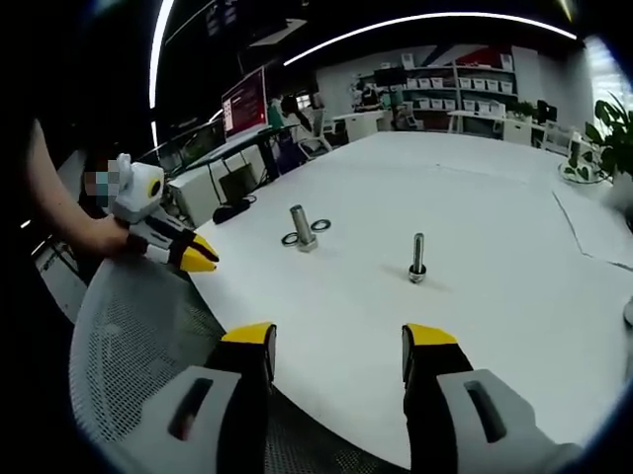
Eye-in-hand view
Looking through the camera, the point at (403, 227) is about 31 centimeters away.
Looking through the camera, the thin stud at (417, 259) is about 21 centimeters away.
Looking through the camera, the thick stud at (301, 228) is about 30 centimeters away.
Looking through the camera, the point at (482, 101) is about 285 centimeters away.
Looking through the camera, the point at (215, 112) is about 418 centimeters away.
